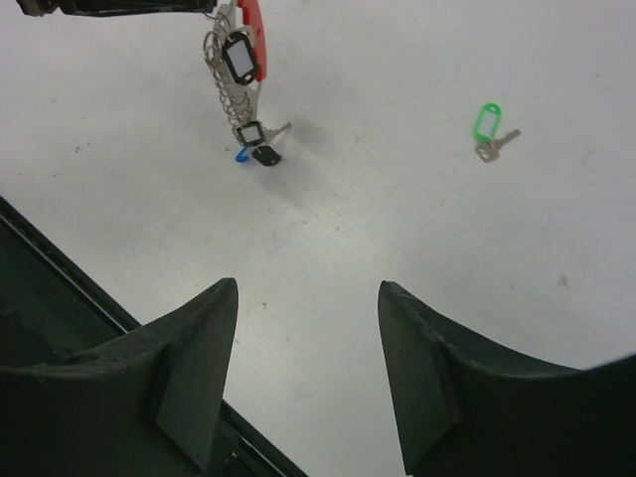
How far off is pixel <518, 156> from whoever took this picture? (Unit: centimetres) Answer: approximately 42.4 cm
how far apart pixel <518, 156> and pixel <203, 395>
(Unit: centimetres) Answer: approximately 42.8 cm
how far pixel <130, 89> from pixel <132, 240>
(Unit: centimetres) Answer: approximately 19.9 cm
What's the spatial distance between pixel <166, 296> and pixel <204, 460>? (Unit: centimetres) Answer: approximately 37.4 cm
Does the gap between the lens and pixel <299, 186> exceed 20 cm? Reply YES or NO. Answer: YES
